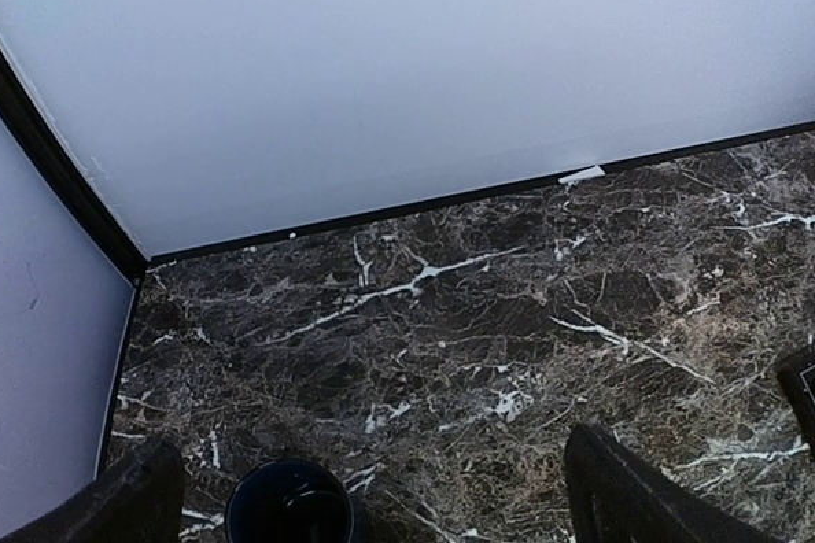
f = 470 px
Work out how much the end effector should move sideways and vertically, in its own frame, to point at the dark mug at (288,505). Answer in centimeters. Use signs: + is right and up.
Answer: -6.4, -26.0
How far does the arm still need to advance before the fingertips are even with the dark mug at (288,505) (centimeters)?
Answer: 14.2
